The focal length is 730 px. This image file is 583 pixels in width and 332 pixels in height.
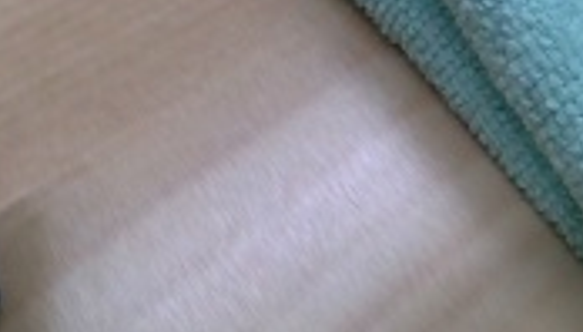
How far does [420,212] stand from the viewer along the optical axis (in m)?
0.103

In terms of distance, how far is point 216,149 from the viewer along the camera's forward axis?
0.347ft

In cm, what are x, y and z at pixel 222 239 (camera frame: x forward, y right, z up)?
(10.0, -0.9, -1.0)

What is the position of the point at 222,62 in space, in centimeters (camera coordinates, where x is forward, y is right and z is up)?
(11.2, -1.0, 1.6)

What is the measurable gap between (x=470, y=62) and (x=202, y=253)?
48 millimetres

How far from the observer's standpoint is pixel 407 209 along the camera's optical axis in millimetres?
103

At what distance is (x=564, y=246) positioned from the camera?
0.101 meters

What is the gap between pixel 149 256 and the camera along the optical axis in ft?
0.326

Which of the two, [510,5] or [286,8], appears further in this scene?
[286,8]

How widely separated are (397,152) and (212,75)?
3.0 cm

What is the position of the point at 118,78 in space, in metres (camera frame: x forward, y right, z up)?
(0.110, -0.026, 0.013)

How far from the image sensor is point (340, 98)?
0.359 feet

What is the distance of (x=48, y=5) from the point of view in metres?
0.115

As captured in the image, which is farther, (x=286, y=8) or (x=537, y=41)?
(x=286, y=8)

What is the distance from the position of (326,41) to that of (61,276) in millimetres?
52

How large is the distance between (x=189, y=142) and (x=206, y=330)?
0.090 feet

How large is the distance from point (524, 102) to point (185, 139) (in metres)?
0.047

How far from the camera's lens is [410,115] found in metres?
0.109

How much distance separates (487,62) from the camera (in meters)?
0.092
